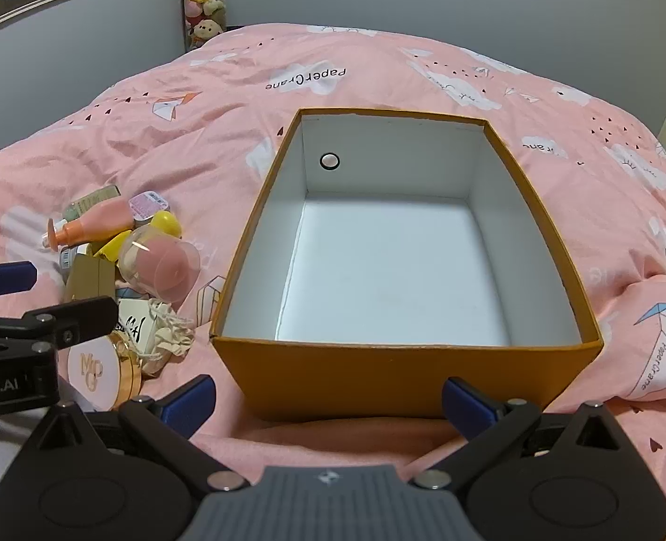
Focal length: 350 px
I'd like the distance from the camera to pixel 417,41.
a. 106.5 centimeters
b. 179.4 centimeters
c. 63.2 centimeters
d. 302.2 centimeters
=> a.
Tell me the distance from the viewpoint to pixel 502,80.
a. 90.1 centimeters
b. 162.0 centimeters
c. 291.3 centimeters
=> a.
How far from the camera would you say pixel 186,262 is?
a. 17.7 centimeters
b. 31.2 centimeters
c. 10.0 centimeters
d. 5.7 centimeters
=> b.
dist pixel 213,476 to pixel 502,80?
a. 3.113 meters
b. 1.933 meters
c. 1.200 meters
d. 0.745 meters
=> c.
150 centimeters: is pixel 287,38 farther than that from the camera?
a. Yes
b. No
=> b.
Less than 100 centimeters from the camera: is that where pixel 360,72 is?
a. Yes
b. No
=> a.
